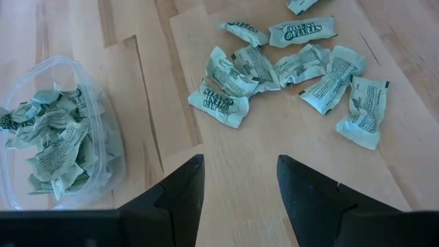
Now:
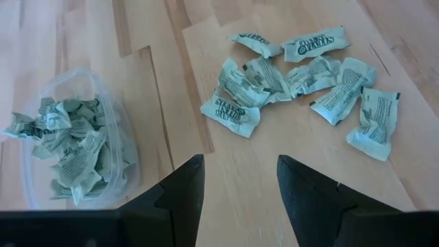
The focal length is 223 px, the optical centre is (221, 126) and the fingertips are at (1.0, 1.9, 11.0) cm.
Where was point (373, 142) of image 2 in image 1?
[362, 130]
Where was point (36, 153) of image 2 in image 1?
[11, 145]
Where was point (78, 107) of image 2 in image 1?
[58, 98]
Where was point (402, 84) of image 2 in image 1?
[391, 72]
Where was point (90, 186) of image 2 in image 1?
[72, 180]
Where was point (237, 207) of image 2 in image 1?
[226, 200]
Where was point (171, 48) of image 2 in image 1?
[157, 37]
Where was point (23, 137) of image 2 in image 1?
[0, 131]
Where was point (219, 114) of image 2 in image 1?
[207, 105]
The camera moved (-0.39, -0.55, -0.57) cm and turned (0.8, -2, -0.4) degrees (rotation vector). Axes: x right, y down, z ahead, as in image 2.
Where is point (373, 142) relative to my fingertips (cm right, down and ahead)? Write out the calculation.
In image 1: (362, 130)
Lens distortion: small
Without the rotation = (362, 130) rotated by (-0.8, 2, 0.4) degrees = (373, 134)
Disparity in y = 134 - 142 = -8 px, too small to triangulate
Depth by eye ≈ 16.7 cm
Right of the camera = (x - centre x) · depth / focal length = (373 - 221) · 16.7 / 223 = 11.4 cm
Down from the camera = (y - centre y) · depth / focal length = (142 - 126) · 16.7 / 223 = 1.2 cm
From the fingertips = (right, down, depth) - fingertips = (11.4, 1.2, 16.7) - (1.0, 1.9, 11.0) = (10.4, -0.7, 5.7) cm
Between the fingers? no
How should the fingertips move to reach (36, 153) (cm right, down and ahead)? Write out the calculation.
In image 1: (11, 145)
Lens distortion: small
Without the rotation = (11, 145) rotated by (-0.8, 2, 0.4) degrees = (25, 146)
Disparity in x = 25 - 36 = -11 px
Pixels from centre = 25 - 221 = -196 px
Depth = (focal length · move right - pixels from centre · move ahead) / disparity = (223 · (-0.39) - (-196) · (-0.57)) / (-11) = (-86.97 - 111.72) / (-11) = -198.69 / (-11) = 18.1 cm
Right of the camera ≈ -15.2 cm
Down from the camera ≈ 2.2 cm
From the fingertips = (right, down, depth) - fingertips = (-15.2, 2.2, 18.1) - (1.0, 1.9, 11.0) = (-16.2, 0.3, 7.1) cm
Between the fingers? no
